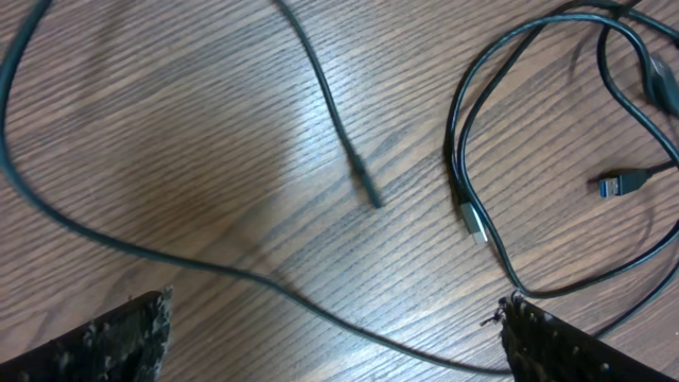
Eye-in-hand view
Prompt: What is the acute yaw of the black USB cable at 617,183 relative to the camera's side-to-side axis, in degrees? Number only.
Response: 14

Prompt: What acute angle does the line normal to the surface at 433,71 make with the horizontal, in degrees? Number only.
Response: 90

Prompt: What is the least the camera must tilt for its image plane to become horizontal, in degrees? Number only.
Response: 13

